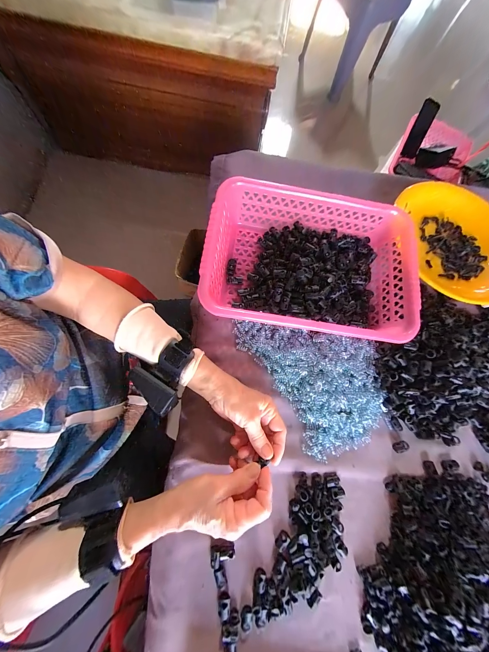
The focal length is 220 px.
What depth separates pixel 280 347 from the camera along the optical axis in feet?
1.123

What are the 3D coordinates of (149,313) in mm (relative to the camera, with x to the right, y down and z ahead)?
(-128, -18, 294)

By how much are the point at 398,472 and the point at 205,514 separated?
28.6 centimetres

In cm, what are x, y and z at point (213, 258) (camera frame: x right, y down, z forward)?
(-4.5, -9.6, 30.8)

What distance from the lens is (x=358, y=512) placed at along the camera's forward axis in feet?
1.066

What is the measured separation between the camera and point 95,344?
32.0cm

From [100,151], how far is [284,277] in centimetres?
107.4

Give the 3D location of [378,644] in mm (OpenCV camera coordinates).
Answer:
(168, 400, 292)

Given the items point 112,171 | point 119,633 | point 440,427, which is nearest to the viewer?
point 440,427

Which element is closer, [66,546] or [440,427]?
[66,546]

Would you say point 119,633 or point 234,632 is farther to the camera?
point 119,633

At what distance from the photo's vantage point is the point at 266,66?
584 mm

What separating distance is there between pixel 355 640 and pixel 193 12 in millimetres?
1214

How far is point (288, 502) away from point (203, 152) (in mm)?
1117

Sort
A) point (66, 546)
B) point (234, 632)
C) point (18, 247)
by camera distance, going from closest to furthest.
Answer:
point (18, 247)
point (66, 546)
point (234, 632)

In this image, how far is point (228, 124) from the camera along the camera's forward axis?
75.2cm

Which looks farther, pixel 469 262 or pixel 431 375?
pixel 469 262

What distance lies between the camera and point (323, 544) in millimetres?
298

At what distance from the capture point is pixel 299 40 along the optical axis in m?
1.340

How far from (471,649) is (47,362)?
0.571 meters

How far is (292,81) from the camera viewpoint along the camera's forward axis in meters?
0.994

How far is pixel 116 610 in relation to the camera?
0.420 meters

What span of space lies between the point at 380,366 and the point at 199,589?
38.2cm
